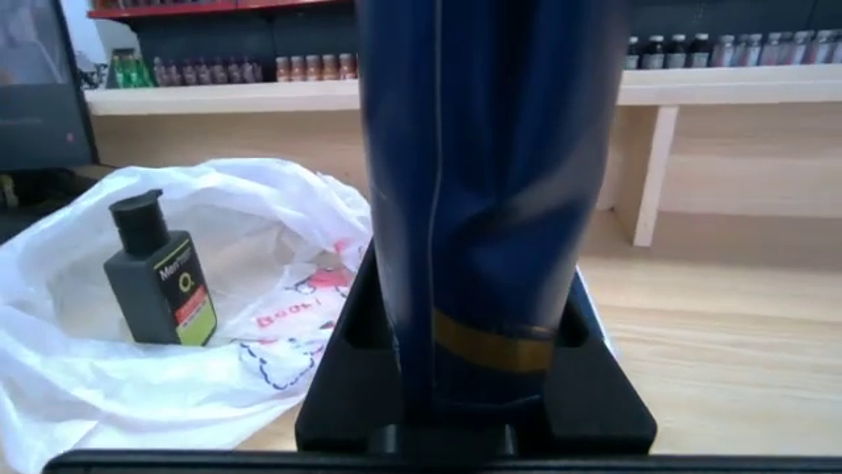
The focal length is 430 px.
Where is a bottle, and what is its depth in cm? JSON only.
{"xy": [153, 270], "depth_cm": 31.4}
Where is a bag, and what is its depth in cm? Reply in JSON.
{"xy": [100, 390], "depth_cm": 27.6}
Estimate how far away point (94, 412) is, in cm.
26.3
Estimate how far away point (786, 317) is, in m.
0.36
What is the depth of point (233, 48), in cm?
206.7
